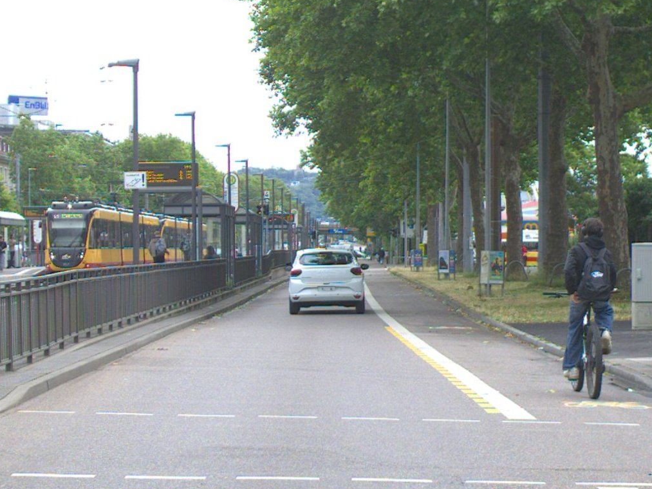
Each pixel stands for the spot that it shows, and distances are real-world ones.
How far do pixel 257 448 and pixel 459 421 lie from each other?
328 cm

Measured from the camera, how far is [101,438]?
53.9 feet

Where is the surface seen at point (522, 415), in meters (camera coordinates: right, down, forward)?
(1.75, 1.51, 19.60)

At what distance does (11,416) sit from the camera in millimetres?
17988

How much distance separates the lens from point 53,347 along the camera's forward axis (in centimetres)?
2508

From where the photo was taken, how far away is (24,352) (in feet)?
75.4

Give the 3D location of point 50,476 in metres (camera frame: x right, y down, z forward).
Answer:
(-1.72, 1.44, 13.74)

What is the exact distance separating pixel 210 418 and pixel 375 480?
16.7 ft

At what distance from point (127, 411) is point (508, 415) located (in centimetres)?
341

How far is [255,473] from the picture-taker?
14.1 metres

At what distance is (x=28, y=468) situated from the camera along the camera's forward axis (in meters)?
14.1

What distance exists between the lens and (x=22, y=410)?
18570mm

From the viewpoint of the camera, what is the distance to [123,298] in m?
32.1

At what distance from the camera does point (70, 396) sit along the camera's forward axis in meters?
20.8

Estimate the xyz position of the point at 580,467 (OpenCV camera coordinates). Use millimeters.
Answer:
(1721, 1499, 14944)
